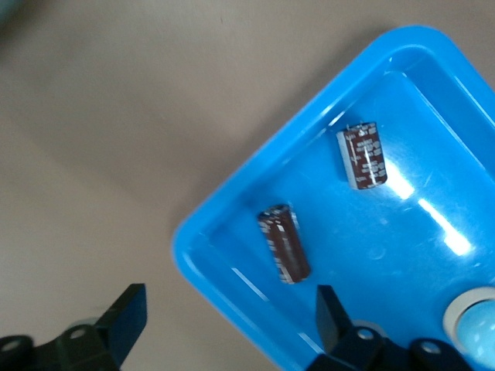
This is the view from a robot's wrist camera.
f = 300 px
To grasp the electrolytic capacitor at (277, 220), what opening width is needed (m)?
0.024 m
I'm curious how long the electrolytic capacitor at (277, 220) is. In m, please.
0.065 m
Tell me the distance between the camera and the electrolytic capacitor at (277, 220). In m, please.
0.236 m
